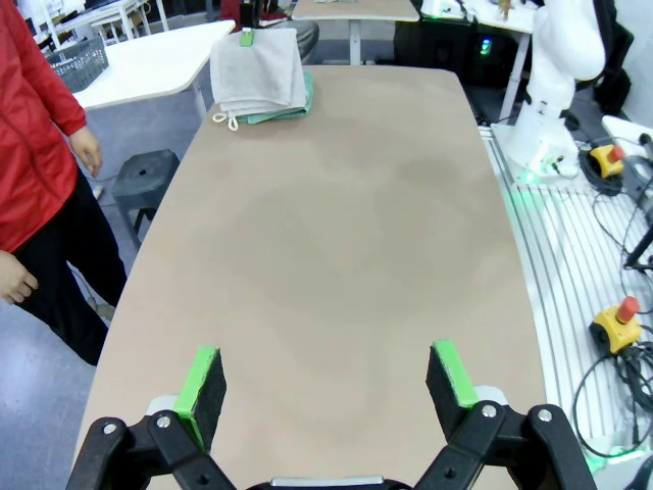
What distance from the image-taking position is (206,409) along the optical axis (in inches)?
4.37

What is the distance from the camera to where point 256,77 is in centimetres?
68.3

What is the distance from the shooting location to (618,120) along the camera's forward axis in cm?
92.9

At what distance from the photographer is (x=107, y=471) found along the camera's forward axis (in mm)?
70

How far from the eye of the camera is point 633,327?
49.1cm

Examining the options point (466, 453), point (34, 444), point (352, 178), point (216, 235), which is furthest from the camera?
point (34, 444)

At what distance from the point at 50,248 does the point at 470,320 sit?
0.912m

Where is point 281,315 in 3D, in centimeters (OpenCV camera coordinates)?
(-5.8, 8.4, 47.9)

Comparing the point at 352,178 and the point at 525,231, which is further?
the point at 525,231

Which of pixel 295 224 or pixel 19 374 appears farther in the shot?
pixel 19 374

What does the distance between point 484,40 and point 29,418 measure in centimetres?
355.6

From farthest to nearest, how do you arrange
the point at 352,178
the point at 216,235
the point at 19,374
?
the point at 19,374
the point at 352,178
the point at 216,235

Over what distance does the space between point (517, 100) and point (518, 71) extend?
0.672 m

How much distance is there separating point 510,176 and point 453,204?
35.6 cm

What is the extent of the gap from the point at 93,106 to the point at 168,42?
17.80 inches

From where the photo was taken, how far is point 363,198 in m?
0.599

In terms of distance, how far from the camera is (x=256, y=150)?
69.1cm

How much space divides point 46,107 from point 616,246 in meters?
1.389

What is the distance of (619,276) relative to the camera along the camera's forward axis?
0.636 metres

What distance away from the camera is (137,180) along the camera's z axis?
139.7 centimetres

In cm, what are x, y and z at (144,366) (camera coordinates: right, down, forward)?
(-24.2, 15.4, 43.9)

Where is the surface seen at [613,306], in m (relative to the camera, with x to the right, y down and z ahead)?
(0.539, 0.103, 0.537)
